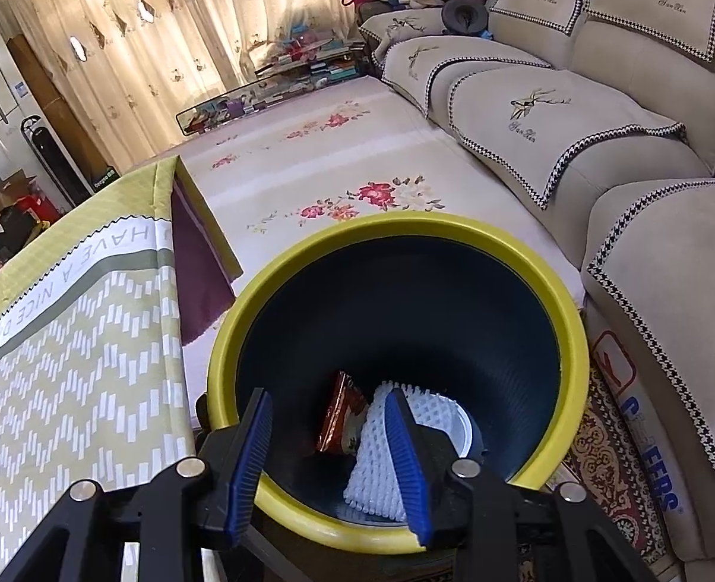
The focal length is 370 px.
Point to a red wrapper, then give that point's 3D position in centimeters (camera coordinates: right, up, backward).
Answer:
(339, 414), at (-1.6, -12.1, -34.3)

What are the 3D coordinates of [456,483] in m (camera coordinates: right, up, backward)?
(0.023, -0.042, -0.072)

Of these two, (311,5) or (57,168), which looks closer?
(57,168)

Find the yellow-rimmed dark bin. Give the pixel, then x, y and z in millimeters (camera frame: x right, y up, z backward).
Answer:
(562, 331), at (123, -22, -193)

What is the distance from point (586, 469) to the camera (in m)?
0.66

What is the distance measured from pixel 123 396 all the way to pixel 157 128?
2.87m

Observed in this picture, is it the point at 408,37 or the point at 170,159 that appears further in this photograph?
the point at 408,37

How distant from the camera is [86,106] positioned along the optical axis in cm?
193.0

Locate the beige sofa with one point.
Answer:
(628, 159)

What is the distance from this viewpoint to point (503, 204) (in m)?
0.99

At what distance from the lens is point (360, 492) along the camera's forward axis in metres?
0.27

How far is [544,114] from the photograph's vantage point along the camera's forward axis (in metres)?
0.75

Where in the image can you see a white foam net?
(378,456)

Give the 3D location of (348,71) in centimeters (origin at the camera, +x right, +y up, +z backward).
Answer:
(-2.8, 141.1, -205.0)

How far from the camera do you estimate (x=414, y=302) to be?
31.8 cm

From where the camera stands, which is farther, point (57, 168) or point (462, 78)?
point (57, 168)

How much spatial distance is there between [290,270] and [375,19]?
1948mm

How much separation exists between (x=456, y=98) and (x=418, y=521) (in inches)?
49.56

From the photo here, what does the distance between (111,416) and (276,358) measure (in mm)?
145

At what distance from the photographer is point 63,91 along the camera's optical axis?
1.76 meters

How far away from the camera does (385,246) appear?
29.1 cm
